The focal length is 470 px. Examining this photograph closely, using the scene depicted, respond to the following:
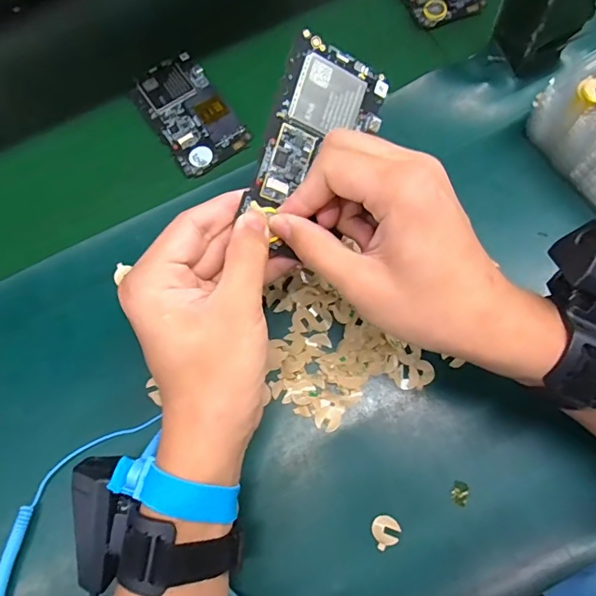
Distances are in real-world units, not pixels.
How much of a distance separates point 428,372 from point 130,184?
1.182 feet

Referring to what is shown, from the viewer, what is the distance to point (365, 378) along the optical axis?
12.97 inches

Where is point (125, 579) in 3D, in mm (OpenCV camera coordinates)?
(-87, 141, 235)

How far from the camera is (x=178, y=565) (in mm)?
234

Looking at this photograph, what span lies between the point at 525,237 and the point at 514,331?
15.3 cm

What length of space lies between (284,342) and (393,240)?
141 mm

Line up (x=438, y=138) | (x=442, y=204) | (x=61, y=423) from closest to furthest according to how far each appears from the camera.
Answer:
1. (x=442, y=204)
2. (x=61, y=423)
3. (x=438, y=138)

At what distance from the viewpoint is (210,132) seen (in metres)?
0.410

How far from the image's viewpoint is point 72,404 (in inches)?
14.14

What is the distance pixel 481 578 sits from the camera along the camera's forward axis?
0.288 metres

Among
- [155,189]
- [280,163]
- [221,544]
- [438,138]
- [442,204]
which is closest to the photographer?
[442,204]

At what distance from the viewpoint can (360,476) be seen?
0.313m

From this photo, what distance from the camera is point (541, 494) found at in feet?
0.987

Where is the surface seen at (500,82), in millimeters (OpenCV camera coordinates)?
(165, -176, 389)

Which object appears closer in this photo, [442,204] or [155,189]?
[442,204]

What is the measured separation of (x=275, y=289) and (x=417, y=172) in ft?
0.532

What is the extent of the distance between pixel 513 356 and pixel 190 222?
7.22 inches

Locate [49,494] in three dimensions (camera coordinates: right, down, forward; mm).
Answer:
(-173, 136, 327)

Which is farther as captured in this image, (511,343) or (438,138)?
(438,138)

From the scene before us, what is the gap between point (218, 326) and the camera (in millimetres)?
239

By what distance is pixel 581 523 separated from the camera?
293 millimetres

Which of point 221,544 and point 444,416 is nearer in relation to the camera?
point 221,544

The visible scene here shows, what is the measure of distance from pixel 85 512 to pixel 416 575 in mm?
202
